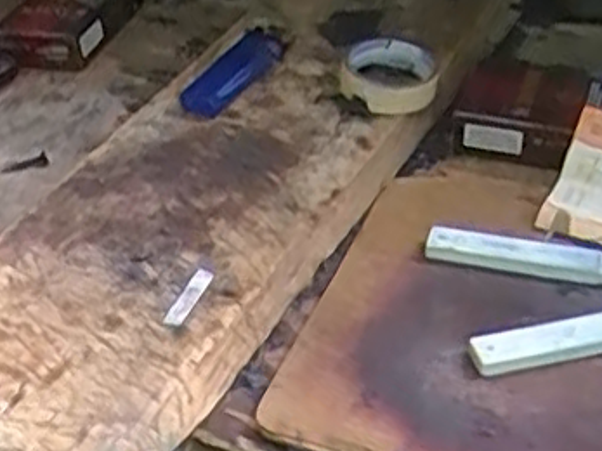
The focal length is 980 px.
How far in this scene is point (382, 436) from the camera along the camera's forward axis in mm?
342

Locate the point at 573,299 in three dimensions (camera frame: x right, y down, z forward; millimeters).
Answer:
(107, 29, 393)

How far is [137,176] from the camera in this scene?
1.476ft

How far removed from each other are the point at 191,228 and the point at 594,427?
0.180 meters

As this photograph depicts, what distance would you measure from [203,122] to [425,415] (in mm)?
199

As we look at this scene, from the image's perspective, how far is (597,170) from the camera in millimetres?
448

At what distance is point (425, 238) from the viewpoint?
1.385 feet

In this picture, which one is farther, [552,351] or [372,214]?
[372,214]

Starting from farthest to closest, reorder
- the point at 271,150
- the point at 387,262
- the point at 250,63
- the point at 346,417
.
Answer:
the point at 250,63
the point at 271,150
the point at 387,262
the point at 346,417

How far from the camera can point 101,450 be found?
328mm

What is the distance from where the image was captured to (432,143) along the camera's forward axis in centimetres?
48.4

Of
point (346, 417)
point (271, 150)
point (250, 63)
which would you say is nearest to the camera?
point (346, 417)

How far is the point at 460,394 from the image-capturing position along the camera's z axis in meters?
0.356

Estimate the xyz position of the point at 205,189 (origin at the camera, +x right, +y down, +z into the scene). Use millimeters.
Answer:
(-43, -16, 439)

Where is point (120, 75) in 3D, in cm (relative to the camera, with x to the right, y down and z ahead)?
(-10.4, -8.6, 56.1)

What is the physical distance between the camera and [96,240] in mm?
415

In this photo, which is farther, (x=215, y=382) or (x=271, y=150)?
(x=271, y=150)

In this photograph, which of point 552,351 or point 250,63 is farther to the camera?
point 250,63

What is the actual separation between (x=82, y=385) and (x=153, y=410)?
2.9cm

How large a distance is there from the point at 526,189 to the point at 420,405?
0.142m

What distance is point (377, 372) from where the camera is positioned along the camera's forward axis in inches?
14.46

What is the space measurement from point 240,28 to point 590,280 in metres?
0.254

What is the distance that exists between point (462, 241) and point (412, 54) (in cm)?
12.6
